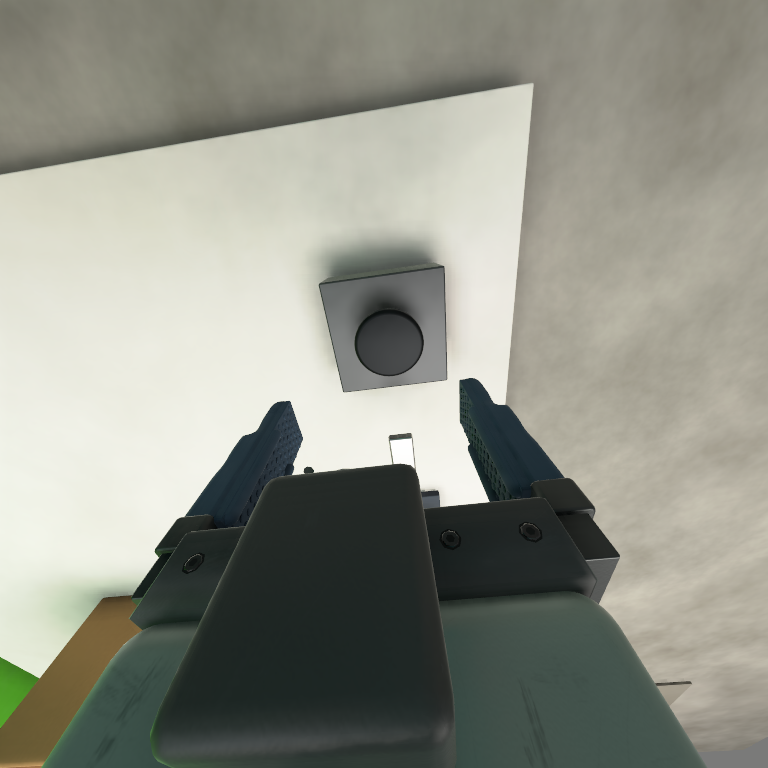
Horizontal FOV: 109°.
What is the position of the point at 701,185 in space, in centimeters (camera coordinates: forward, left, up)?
(29.4, -34.4, 21.5)

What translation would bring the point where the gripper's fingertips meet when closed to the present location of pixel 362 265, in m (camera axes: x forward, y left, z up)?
(0.137, 0.019, 0.144)

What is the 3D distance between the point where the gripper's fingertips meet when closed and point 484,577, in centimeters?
10.9

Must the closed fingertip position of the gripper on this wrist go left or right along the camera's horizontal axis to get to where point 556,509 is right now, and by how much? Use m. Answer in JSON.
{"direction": "right", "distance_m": 0.051}

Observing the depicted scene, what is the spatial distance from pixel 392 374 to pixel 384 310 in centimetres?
6.2

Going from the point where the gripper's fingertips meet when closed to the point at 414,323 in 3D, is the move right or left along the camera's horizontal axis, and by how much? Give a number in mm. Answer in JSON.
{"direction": "right", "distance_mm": 32}

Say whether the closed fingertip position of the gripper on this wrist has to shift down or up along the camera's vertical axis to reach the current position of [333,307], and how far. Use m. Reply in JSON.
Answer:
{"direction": "up", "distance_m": 0.091}

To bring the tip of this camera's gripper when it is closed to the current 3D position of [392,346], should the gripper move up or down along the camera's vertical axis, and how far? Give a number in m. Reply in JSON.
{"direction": "up", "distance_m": 0.051}

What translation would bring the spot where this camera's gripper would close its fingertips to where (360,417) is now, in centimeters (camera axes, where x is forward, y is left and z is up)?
(22.9, 2.9, -3.2)

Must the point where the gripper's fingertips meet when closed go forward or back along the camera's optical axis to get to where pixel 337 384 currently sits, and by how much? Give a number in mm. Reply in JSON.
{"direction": "forward", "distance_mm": 204}

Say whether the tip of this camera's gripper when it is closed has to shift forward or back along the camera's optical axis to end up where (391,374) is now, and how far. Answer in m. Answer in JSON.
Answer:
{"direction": "forward", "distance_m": 0.110}

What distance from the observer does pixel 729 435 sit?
45.2 centimetres

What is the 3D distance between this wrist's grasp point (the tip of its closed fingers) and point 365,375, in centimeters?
14.6

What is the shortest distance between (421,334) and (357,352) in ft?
0.204

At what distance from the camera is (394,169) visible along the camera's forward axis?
0.843 feet

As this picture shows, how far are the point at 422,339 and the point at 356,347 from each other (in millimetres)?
62

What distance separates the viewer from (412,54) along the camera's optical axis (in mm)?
247

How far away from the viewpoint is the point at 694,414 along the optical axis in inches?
17.01

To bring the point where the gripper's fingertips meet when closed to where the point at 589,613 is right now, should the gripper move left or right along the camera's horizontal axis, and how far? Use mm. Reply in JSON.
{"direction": "right", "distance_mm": 39}

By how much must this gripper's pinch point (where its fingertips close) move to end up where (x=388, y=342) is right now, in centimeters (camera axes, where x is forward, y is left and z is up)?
(9.4, -0.8, 5.4)
